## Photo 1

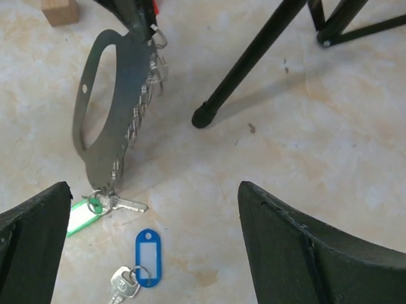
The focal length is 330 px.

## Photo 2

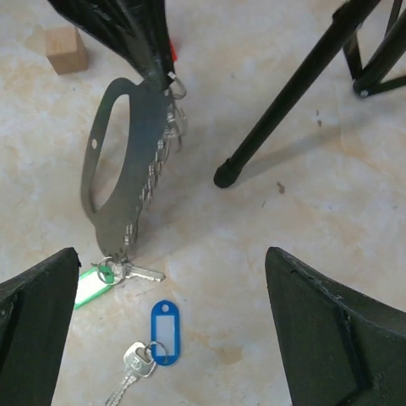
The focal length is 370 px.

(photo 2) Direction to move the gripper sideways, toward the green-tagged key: left.
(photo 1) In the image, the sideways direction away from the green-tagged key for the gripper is right.
